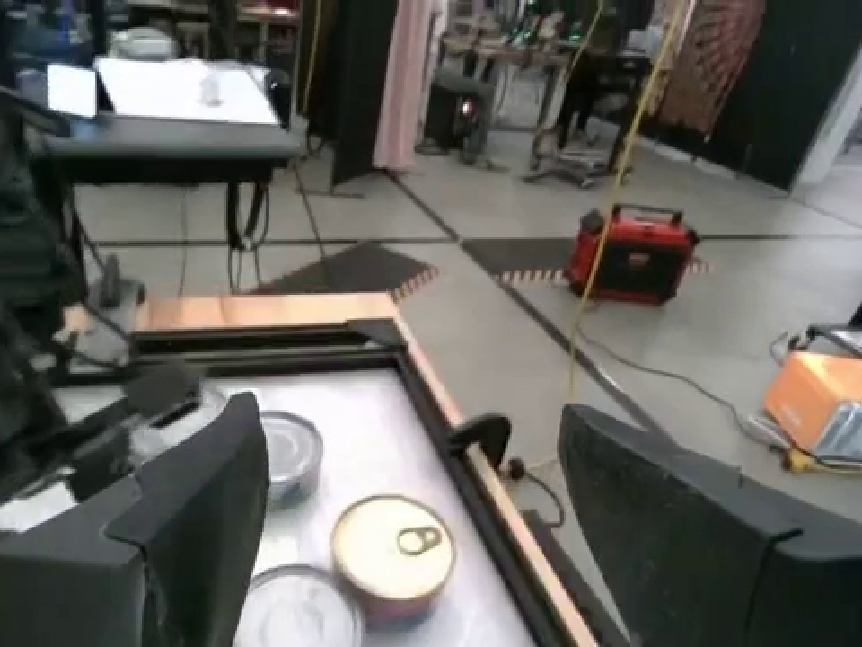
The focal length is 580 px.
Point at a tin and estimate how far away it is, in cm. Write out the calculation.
Position in the image: (295, 446)
Endpoints: (290, 414), (299, 502)
Size in the image = √((299 − 290)² + (502 − 414)²) = 88 px
True size ≈ 7.7 cm
Distance from the camera = focal length × true size ÷ size in the image = 580 × 7.7 ÷ 88 = 50.8 cm
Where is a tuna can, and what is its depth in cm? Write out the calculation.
Position in the image: (395, 554)
Endpoints: (363, 500), (429, 612)
Size in the image = √((429 − 363)² + (612 − 500)²) = 130 px
True size ≈ 8.7 cm
Distance from the camera = focal length × true size ÷ size in the image = 580 × 8.7 ÷ 130 = 38.8 cm
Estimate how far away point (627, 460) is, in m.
0.08
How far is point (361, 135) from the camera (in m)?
3.65
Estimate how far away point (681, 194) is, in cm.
454.3
